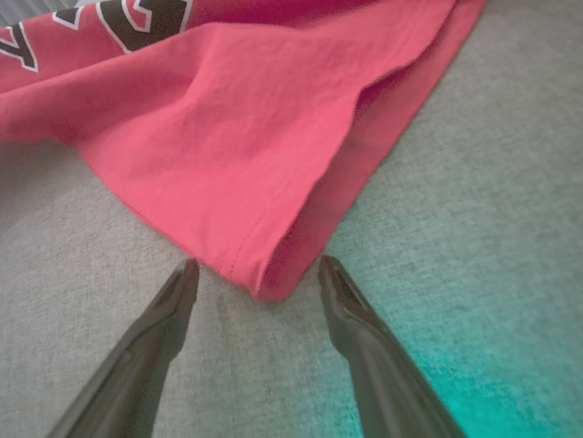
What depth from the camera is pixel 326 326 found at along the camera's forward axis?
9.2 cm

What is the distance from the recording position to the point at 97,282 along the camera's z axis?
4.67 inches

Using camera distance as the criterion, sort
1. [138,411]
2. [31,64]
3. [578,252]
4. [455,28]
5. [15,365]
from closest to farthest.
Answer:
[138,411] < [578,252] < [15,365] < [455,28] < [31,64]

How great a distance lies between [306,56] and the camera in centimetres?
14.0

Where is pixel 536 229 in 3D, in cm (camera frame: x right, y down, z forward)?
(7.0, 0.3, 9.3)

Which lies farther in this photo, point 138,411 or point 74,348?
point 74,348

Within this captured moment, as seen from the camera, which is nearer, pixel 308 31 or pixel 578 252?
pixel 578 252

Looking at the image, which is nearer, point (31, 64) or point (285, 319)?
point (285, 319)

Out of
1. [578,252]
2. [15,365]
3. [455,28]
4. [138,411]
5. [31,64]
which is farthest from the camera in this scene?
[31,64]

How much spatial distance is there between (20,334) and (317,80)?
175 millimetres

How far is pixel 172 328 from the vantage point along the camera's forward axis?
77 mm

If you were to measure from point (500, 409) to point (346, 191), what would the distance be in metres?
0.07

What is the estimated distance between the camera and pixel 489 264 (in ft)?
0.30

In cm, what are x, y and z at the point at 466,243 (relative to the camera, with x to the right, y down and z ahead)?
(5.2, 0.8, 9.5)

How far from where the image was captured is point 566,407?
73 millimetres

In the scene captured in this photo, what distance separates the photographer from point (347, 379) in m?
0.09

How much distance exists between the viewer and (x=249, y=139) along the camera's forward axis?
0.421 feet

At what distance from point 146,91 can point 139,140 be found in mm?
36

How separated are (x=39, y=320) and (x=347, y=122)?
0.508ft

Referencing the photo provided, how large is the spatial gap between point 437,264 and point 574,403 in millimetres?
45

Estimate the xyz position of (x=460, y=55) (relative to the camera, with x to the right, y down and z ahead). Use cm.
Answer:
(6.9, -6.7, 13.6)

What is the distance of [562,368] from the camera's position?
0.253 feet

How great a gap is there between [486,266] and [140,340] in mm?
97
